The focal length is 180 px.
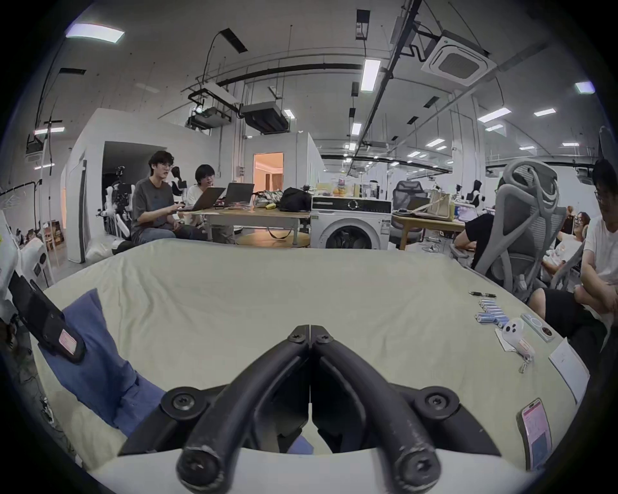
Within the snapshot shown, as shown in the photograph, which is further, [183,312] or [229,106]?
[229,106]

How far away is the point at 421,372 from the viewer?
0.762ft

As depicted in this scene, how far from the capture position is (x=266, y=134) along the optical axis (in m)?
5.568

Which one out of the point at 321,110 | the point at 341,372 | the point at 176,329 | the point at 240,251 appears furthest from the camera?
the point at 321,110

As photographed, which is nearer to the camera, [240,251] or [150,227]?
[240,251]

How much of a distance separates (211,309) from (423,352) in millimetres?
492

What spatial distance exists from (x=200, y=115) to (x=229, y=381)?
6282 mm

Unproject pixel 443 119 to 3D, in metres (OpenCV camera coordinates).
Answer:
(5.001, -4.768, 4.472)

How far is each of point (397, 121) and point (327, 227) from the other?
8425 millimetres

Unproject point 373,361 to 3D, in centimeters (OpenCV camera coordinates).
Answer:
(11.7, 20.6, 27.7)

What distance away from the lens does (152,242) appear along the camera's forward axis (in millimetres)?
970

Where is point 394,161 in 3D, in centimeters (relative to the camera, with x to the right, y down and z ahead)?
(377.7, -377.2, 696.8)

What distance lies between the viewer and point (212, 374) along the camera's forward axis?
0.229 metres

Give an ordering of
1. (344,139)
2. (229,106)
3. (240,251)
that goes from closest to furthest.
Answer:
(240,251)
(229,106)
(344,139)

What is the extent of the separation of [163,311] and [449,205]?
5.645 ft

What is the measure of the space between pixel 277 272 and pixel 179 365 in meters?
0.464

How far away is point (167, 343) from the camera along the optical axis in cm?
26.6

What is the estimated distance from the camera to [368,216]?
1.238 meters

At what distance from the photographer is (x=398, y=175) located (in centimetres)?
709.4

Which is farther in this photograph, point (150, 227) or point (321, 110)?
point (321, 110)

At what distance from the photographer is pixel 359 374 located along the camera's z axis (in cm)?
6.0

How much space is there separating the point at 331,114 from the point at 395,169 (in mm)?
3666

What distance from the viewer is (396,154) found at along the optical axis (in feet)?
23.111
